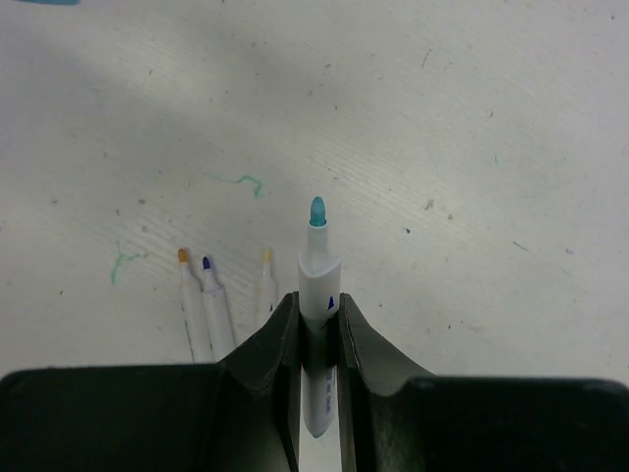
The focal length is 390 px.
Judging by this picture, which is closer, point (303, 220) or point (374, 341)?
point (374, 341)

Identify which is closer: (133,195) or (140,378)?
(140,378)

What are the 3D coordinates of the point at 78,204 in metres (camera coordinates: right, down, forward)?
(-0.143, -0.022, 0.224)

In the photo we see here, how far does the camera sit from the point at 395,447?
0.05 metres

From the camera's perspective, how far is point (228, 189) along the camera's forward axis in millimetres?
228

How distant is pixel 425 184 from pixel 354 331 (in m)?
0.15

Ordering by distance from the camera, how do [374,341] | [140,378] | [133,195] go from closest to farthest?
[140,378] < [374,341] < [133,195]

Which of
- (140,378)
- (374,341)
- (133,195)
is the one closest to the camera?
(140,378)

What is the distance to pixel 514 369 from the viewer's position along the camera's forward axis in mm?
246

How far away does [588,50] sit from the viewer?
0.23 meters

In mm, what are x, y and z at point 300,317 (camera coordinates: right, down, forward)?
(-8, 26, 134)

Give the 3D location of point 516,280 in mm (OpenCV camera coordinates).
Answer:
(122, 24, 241)

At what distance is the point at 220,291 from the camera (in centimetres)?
23.0

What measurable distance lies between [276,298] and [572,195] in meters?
0.19

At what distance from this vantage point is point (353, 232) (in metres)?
0.23

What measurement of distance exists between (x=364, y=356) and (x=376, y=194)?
0.515 feet

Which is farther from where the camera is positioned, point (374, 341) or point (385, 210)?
point (385, 210)

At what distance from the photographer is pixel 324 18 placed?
0.22 metres

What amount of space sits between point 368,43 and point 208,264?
0.16 m

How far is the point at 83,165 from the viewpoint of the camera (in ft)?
0.73

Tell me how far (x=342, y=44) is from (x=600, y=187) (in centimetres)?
18.2

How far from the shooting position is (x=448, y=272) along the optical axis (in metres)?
0.24
